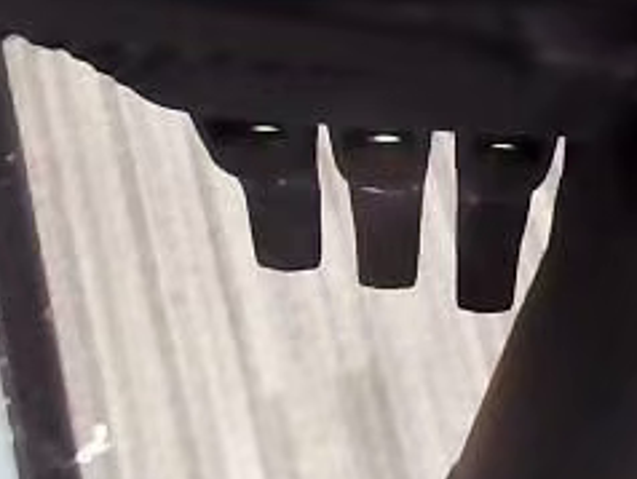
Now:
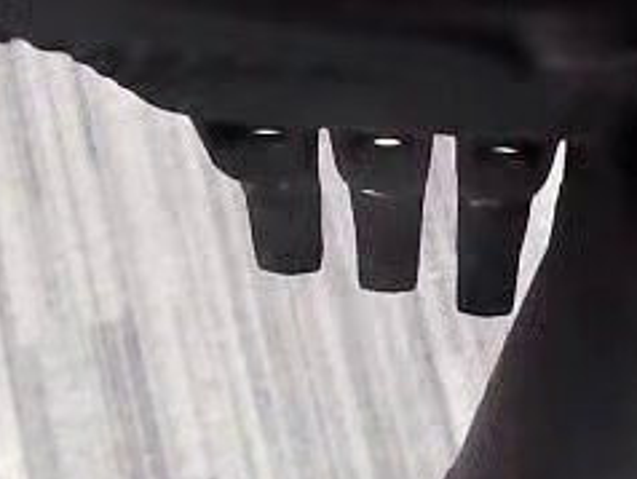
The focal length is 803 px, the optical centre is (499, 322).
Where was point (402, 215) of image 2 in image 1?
on the gripper
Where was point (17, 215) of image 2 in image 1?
moved
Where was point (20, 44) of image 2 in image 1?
on the gripper
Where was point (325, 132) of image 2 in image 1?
on the gripper
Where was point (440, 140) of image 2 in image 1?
on the gripper
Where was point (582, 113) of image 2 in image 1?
on the gripper
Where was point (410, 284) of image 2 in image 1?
on the gripper
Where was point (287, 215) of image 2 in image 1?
on the gripper
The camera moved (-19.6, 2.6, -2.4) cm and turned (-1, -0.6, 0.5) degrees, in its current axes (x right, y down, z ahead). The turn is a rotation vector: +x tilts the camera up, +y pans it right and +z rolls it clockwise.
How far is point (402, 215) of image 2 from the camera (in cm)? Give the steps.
Same point in image 1: it moves with the camera, so can't triangulate
Estimated depth ≈ 6.2 cm
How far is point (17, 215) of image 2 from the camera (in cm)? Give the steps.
Same point in image 1: it moved, so can't triangulate
Estimated depth ≈ 5.6 cm
